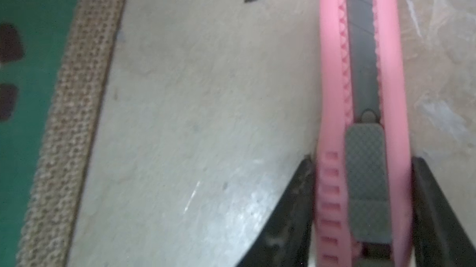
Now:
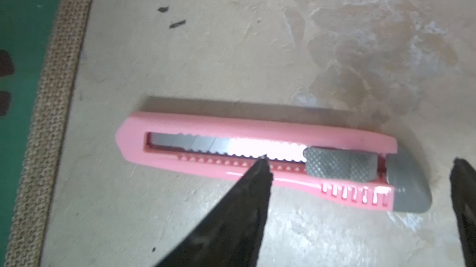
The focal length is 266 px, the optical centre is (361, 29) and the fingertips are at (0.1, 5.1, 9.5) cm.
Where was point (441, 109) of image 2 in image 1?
out of view
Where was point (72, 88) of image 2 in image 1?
[105, 82]
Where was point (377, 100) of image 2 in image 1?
out of view
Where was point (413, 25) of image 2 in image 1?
out of view
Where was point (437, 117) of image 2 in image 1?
out of view
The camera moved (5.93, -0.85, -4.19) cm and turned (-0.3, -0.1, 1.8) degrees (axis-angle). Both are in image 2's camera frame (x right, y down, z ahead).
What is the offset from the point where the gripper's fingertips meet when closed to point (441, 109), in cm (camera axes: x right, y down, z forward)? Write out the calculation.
Match in image 1: out of view, so can't triangulate
Depth ≈ 14.4 cm
Right of the camera ≈ 4.4 cm
Down from the camera ≈ 4.1 cm
Offset = (right, down, depth) - fingertips = (4.4, 4.1, 14.4) - (0.1, 5.1, 9.5) = (4.3, -1.0, 4.9) cm
Between the fingers? no
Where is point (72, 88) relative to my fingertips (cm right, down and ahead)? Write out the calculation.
Match in image 1: (105, 82)
Lens distortion: small
With the camera's turn undone = (105, 82) rotated by (0.3, 0.1, -1.8) degrees = (108, 88)
Disparity in x = 108 - 72 = 36 px
Pixels from centre = 108 - 361 = -253 px
Depth = (focal length × move right - pixels from centre × move ahead) / disparity = (266 × 5.93 - (-253) × (-4.19)) / 36 = (1577.38 - 1060.07) / 36 = 517.31 / 36 = 14.4 cm
Right of the camera ≈ -15.7 cm
Down from the camera ≈ 3.0 cm
Offset = (right, down, depth) - fingertips = (-15.7, 3.0, 14.4) - (0.1, 5.1, 9.5) = (-15.8, -2.1, 4.9) cm
Between the fingers? no
